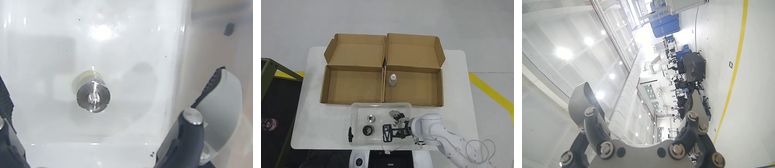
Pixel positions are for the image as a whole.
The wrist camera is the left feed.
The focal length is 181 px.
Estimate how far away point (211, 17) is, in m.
0.15
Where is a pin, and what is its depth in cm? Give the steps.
Position in the image: (92, 96)
Opposite edges: (76, 100), (105, 84)
Span in pixels = √((105 - 76)² + (100 - 84)²) = 33 px
True span ≈ 2.4 cm
Depth = focal length × true span / span in pixels = 181 × 2.4 / 33 = 13.2 cm
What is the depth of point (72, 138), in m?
0.18
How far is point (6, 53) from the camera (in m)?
0.17
